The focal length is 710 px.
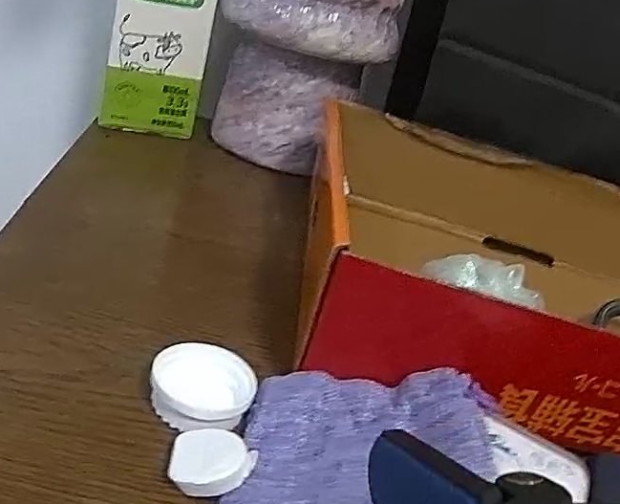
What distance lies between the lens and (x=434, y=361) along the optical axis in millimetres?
291

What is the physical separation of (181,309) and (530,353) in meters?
0.165

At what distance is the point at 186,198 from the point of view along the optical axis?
453 mm

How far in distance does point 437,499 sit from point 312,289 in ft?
0.660

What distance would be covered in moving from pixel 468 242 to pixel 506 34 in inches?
5.96

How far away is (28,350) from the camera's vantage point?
282 millimetres

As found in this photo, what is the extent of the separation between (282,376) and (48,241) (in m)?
0.153

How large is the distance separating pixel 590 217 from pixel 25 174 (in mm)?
516

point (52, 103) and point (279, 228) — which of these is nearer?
point (279, 228)

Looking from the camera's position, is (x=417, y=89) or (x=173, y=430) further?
(x=417, y=89)

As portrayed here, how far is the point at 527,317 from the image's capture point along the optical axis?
0.278m

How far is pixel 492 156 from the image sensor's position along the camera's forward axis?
19.17 inches

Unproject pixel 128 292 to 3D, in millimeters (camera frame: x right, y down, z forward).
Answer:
(-89, 20, 342)

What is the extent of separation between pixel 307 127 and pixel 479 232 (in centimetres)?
14.6

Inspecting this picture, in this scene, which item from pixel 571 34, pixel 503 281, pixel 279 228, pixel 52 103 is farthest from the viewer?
pixel 52 103

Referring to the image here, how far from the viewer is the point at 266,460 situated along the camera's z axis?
0.254 meters

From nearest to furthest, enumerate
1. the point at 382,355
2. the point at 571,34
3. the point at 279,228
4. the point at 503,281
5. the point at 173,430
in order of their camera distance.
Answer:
the point at 173,430 < the point at 382,355 < the point at 503,281 < the point at 279,228 < the point at 571,34

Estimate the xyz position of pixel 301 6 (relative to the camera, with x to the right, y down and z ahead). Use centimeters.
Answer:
(-0.1, -16.4, 46.4)

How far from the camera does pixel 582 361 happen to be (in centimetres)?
28.7

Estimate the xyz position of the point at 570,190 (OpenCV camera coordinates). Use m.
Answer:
(0.192, -0.044, 0.495)

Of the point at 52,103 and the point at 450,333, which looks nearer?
the point at 450,333

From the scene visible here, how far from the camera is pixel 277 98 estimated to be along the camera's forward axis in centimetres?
50.8

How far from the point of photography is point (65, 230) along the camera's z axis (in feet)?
1.235
